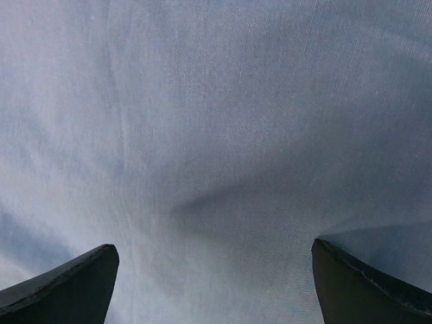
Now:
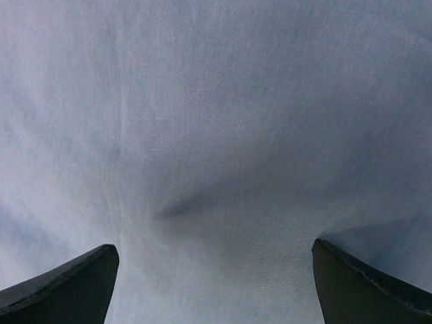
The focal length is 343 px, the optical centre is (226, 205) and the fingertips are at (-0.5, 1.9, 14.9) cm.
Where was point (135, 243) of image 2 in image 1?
[145, 253]
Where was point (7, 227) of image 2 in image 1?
[27, 247]
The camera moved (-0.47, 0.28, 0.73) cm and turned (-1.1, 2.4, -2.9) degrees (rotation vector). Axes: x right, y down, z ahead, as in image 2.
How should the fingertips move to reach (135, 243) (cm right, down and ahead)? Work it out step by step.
Match in image 1: (145, 253)
Lens distortion: small
Corrected for the turn = (145, 253) rotated by (1.1, -2.4, 2.9) degrees = (128, 242)
Disparity in x = 128 − 135 = -7 px, too small to triangulate
Depth by eye ≈ 18.3 cm
Right of the camera = (x − centre x) × depth / focal length = (135 − 226) × 18.3 / 343 = -4.9 cm
Down from the camera = (y − centre y) × depth / focal length = (243 − 205) × 18.3 / 343 = 2.0 cm
From the fingertips = (right, down, depth) − fingertips = (-4.9, 2.0, 18.3) − (-0.5, 1.9, 14.9) = (-4.4, 0.1, 3.4) cm
Would the fingertips close on that exact spot? no
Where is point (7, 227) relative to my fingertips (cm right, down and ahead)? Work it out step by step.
Match in image 1: (27, 247)
Lens distortion: small
Corrected for the turn = (27, 247) rotated by (1.1, -2.4, 2.9) degrees = (6, 231)
Disparity in y = 231 − 227 = 4 px, too small to triangulate
Depth by eye ≈ 21.4 cm
Right of the camera ≈ -13.9 cm
Down from the camera ≈ 1.4 cm
From the fingertips = (right, down, depth) − fingertips = (-13.9, 1.4, 21.4) − (-0.5, 1.9, 14.9) = (-13.4, -0.5, 6.5) cm
Would the fingertips close on that exact spot? no
